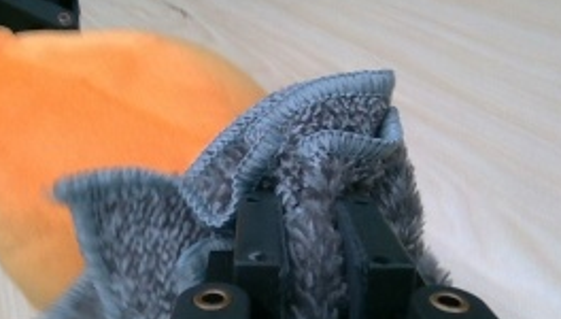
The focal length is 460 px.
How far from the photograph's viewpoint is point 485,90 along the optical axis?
275mm

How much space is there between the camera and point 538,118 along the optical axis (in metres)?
0.25

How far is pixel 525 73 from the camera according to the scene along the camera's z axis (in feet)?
0.92

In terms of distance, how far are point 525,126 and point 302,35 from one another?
0.18 m

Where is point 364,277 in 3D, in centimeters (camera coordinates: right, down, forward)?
(1.3, 1.8, 7.2)

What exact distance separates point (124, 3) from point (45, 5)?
0.951 ft

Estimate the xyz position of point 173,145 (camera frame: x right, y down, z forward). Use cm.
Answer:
(-3.4, -0.4, 14.5)

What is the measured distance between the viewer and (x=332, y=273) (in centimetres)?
8.1

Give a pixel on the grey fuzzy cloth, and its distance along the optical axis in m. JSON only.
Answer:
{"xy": [317, 160], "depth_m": 0.093}

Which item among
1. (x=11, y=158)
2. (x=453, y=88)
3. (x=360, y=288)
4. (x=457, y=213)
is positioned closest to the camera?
(x=360, y=288)

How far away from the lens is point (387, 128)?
0.343ft

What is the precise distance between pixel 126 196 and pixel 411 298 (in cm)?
5.8

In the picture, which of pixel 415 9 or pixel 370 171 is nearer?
pixel 370 171

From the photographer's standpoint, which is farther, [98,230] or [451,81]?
[451,81]

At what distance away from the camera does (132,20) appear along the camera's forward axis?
1.440 ft

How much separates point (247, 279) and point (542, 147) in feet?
0.70

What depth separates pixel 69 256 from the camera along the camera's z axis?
14.1 cm

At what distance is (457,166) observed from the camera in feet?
0.77
